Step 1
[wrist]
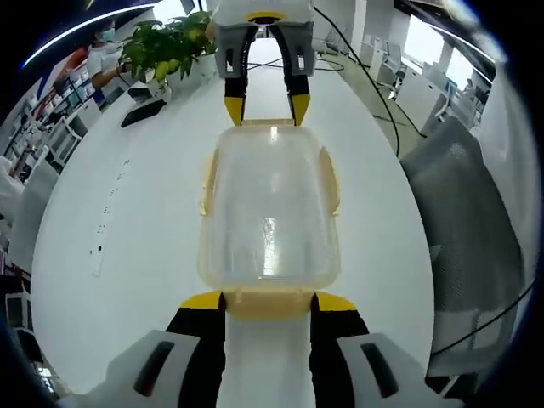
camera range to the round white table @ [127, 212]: 24.9 centimetres
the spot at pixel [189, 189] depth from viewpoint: 26.6 centimetres
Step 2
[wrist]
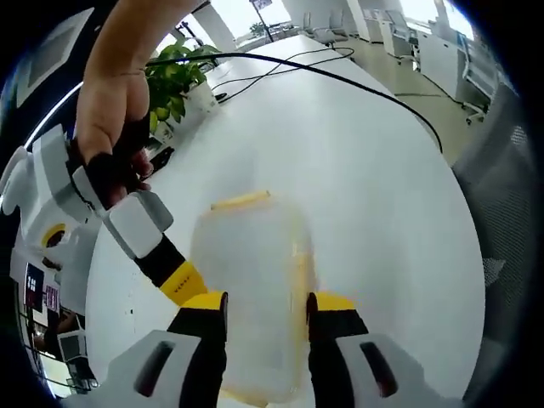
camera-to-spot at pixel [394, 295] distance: 12.9 centimetres
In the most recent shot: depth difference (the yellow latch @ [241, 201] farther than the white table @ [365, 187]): 6.9 centimetres
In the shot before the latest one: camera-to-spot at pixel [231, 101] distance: 16.6 centimetres
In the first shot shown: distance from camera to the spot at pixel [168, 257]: 21.5 centimetres
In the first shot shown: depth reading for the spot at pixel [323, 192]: 20.7 centimetres
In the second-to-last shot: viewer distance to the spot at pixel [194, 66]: 39.2 centimetres
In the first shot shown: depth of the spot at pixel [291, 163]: 22.0 centimetres
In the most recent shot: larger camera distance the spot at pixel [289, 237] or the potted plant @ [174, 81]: the potted plant @ [174, 81]
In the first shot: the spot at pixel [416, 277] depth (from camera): 18.9 centimetres
